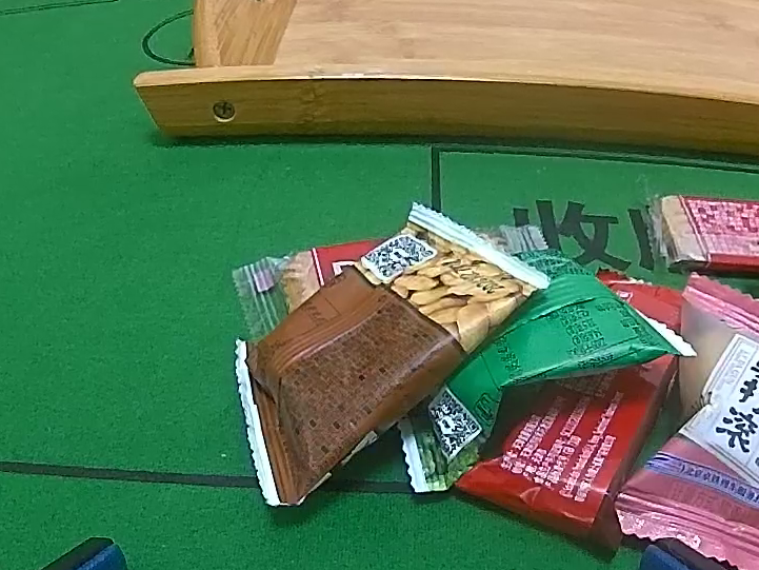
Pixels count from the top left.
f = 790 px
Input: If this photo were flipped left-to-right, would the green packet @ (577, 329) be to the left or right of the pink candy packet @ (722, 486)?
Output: right
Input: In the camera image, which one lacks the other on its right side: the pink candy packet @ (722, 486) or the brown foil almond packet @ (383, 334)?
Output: the pink candy packet
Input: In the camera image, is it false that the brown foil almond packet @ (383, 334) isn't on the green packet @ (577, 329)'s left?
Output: yes
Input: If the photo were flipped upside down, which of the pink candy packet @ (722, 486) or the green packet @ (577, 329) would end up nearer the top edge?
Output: the pink candy packet
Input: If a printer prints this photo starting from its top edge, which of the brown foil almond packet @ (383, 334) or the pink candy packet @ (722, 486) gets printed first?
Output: the brown foil almond packet
